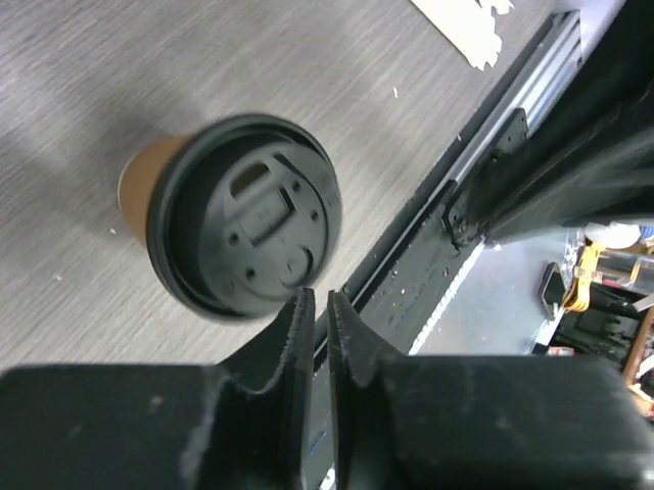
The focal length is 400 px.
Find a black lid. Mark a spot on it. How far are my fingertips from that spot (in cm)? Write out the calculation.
Where the fingertips would meet: pixel (318, 296), depth: about 14.9 cm
Black lid: pixel (243, 213), depth: about 15.0 cm
Ahead = object depth - fingertip depth = 15.0 - 14.9 = 0.1 cm
Right of the fingertips: about -2.8 cm
Down from the fingertips: about -3.1 cm
Total distance = sqrt(ahead^2 + right^2 + down^2) = sqrt(0.1^2 + (-2.8)^2 + (-3.1)^2) = 4.2 cm
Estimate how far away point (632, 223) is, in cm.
15.0
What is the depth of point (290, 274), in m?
0.17
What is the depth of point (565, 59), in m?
0.59
